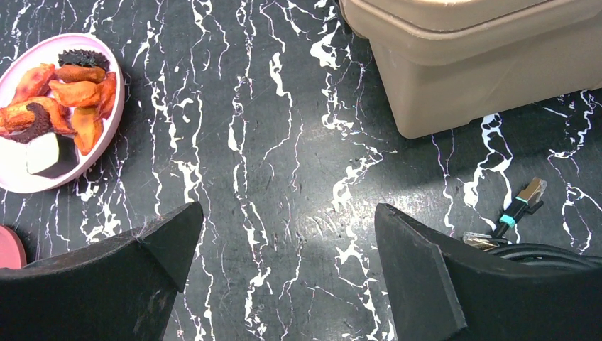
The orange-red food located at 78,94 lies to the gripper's left.
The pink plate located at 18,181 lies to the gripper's left.
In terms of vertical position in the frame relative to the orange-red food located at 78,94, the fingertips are further down.
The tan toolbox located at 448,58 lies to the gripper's right.
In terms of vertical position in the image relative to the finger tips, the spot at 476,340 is further down.
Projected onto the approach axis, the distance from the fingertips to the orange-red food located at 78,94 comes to 21 centimeters.
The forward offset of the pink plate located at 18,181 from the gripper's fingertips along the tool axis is 14 centimeters.
